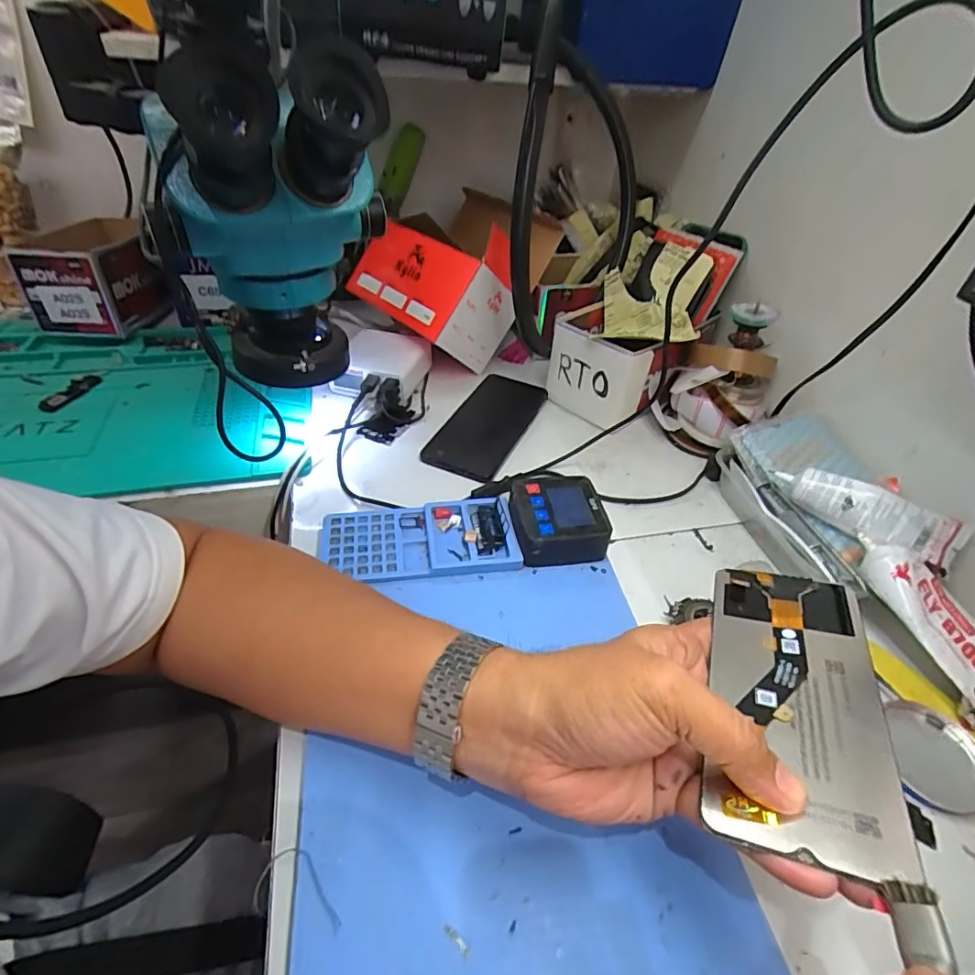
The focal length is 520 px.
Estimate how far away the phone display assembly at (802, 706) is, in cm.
24.9
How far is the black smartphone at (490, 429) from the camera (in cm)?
53.7
